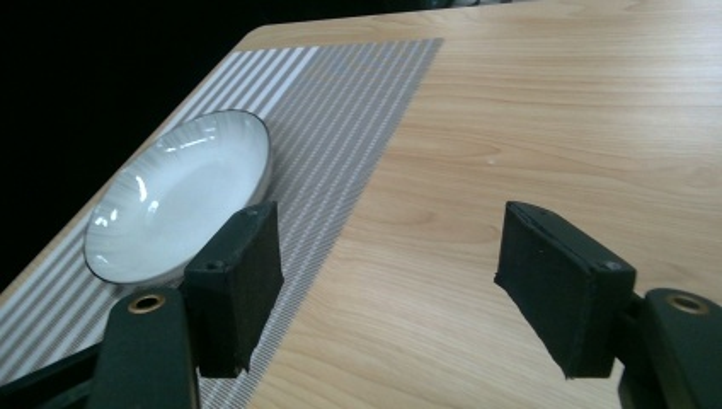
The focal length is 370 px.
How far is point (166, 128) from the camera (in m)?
0.444
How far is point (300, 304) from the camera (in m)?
0.234
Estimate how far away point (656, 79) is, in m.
0.240
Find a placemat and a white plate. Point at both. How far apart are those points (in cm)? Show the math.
Placemat: pixel (329, 92), depth ~ 36.3 cm
White plate: pixel (200, 174), depth ~ 35.8 cm
Difference across the image ~ 14.9 cm
Depth difference = 36.3 - 35.8 = 0.5 cm
Distance = sqrt(difference across the image**2 + depth difference**2) = sqrt(14.9**2 + 0.5**2) = 14.9 cm
